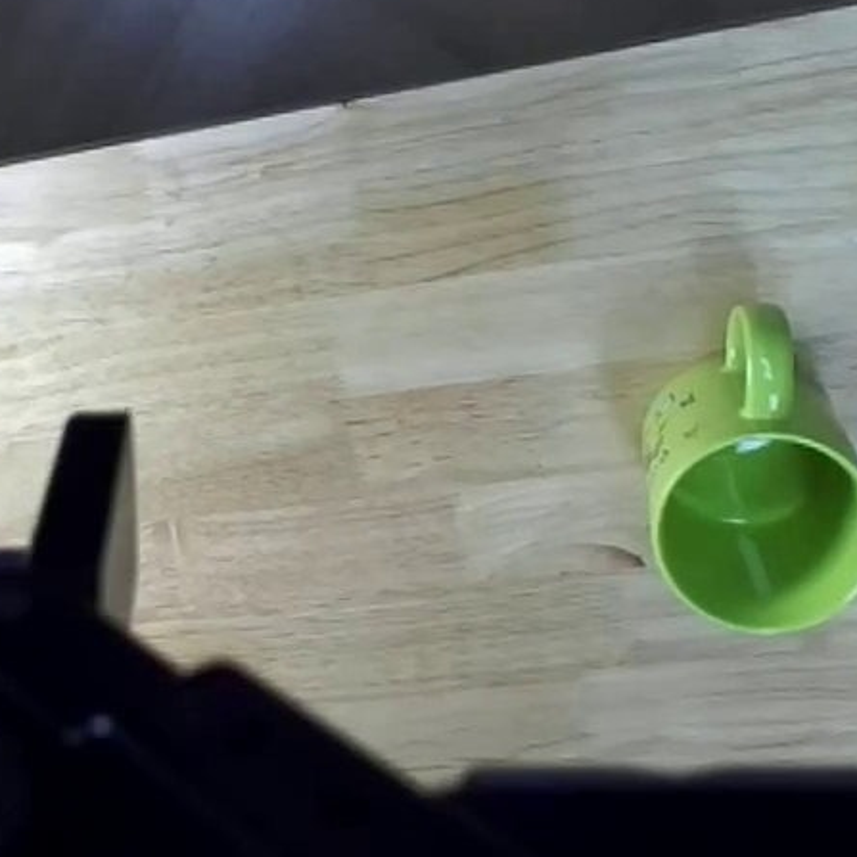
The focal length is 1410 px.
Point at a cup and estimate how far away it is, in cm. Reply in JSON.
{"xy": [756, 532], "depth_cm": 62.1}
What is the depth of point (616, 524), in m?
0.657
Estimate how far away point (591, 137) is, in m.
0.607
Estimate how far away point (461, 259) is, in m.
0.635
